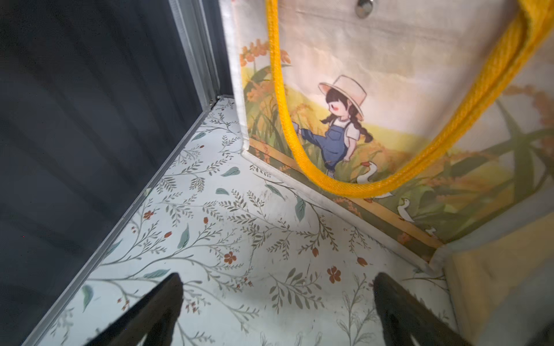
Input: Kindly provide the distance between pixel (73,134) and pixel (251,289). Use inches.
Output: Around 11.9 in.
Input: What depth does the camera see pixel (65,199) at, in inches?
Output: Around 10.3 in.
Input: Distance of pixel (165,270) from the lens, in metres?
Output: Around 0.235 m.
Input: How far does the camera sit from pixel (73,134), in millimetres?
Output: Around 260 mm.
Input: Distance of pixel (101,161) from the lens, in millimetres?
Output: Around 300 mm.
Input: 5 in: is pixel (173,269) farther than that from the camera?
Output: Yes.
